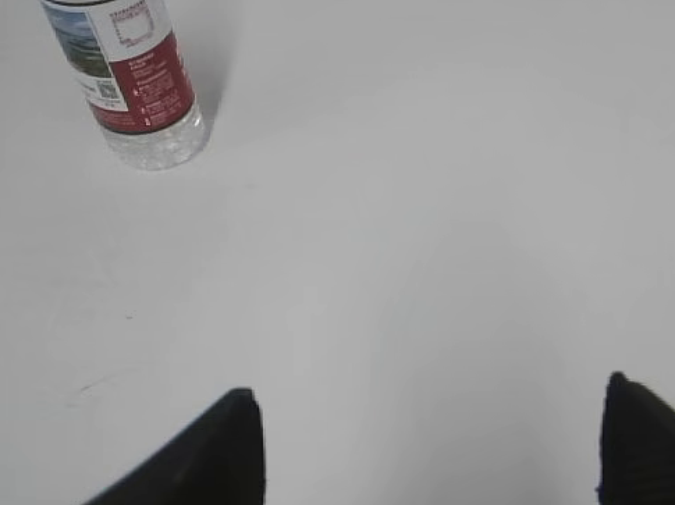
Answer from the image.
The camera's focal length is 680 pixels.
Query: How far laterally do the gripper fingers have to travel to be aligned with the bottle? Roughly is fine.
Result: Measured left/right from the fingertips, the bottle sits 7 inches left.
Query: In the gripper's frame, where vertically is the bottle compared with the gripper's line of pointing? Roughly is fine.
Result: Relative to where the jaws point in the wrist view, the bottle is 2 inches up.
Query: Tell me the distance from the viewpoint to the bottle. Roughly is fine.
Result: From the lens, the bottle is about 15 inches away.
